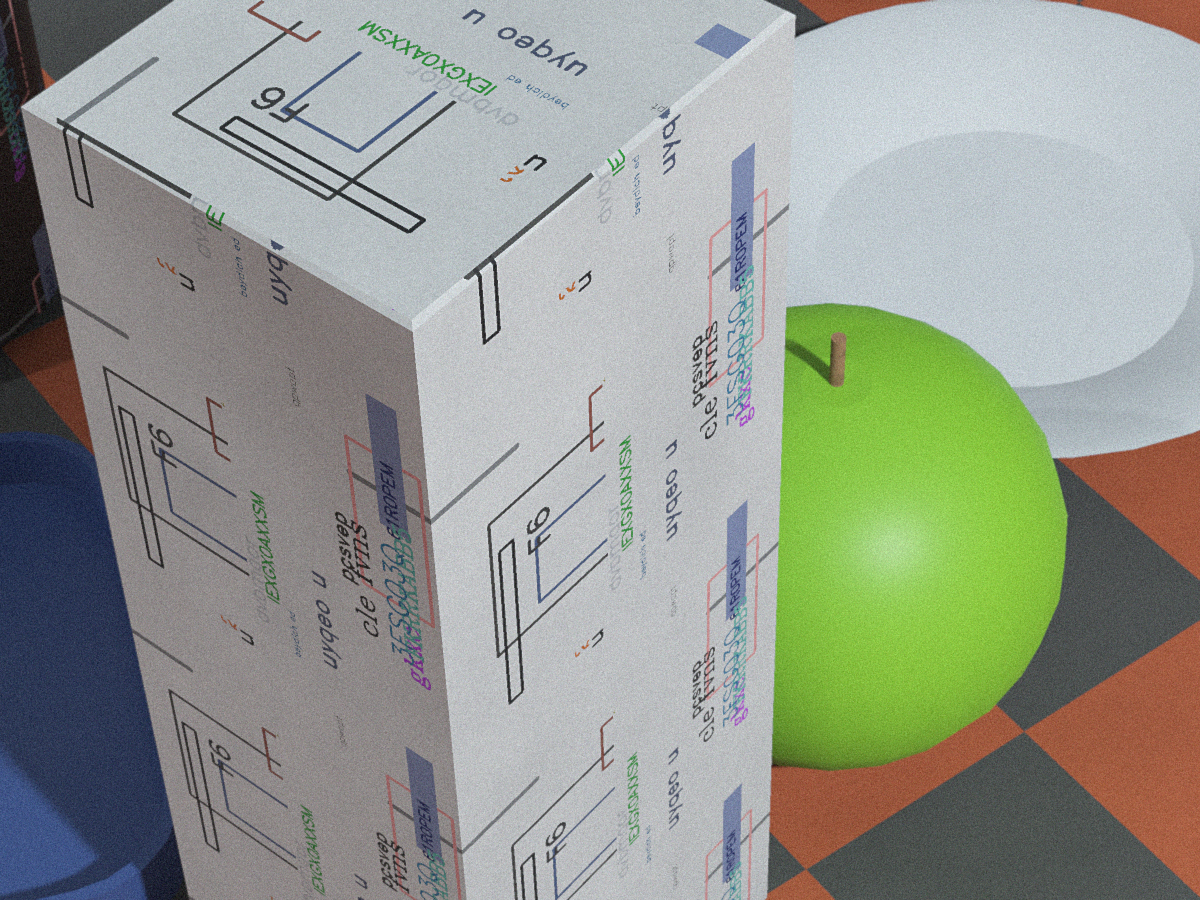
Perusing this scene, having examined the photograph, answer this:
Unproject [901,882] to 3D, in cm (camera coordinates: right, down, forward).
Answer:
(5.2, 7.5, 50.9)

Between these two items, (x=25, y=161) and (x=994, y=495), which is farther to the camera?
(x=25, y=161)

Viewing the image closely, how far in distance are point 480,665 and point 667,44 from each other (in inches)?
3.28

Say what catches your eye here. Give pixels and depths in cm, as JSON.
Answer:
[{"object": "plate", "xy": [1013, 200], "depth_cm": 62.3}]

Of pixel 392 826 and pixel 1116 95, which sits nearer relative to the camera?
pixel 392 826

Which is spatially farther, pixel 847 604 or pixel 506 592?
pixel 847 604

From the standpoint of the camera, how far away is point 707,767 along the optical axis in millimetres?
458

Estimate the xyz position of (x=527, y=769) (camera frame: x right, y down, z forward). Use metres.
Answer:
(-0.010, 0.044, 0.407)

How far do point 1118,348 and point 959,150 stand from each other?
0.067 metres

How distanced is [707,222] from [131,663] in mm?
206

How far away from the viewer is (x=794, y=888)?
50.8cm

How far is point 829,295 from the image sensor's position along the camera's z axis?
0.604 m

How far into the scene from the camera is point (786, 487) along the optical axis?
0.477 meters

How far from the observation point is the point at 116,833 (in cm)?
51.6

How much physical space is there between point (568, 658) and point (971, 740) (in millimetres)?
149

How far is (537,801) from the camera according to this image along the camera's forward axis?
41.4cm

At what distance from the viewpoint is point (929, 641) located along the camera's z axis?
47.9cm

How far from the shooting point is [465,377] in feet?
1.131
